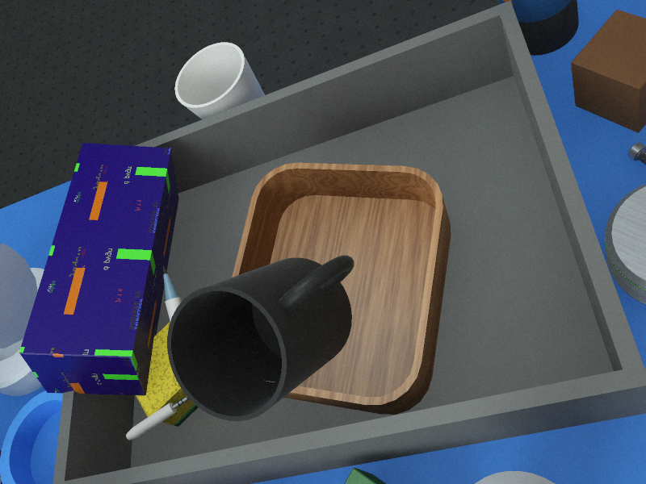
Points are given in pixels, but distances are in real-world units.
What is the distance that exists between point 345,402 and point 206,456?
99 millimetres

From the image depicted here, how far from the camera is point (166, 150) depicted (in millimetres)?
547

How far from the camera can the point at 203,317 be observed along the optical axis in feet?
1.317

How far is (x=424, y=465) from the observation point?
426 millimetres

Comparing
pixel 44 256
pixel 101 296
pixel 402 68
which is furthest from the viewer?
pixel 44 256

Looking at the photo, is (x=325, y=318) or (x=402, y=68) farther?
(x=402, y=68)

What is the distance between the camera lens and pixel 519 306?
0.444 m

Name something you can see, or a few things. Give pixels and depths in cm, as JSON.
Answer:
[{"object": "mug", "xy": [244, 344], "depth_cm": 44.3}, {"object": "bin", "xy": [379, 280], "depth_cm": 47.2}]

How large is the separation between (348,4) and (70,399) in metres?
1.360

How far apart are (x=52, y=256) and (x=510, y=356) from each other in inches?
13.62

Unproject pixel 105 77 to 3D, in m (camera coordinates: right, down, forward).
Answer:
(-0.660, -0.501, 1.890)

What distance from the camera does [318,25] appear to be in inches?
63.28

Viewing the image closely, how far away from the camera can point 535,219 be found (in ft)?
1.534

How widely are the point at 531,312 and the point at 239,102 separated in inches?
12.17

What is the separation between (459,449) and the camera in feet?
1.384

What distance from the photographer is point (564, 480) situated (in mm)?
389

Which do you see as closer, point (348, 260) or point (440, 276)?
point (348, 260)

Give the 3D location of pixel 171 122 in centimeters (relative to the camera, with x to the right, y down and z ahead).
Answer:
(-40.7, -32.2, 167.5)
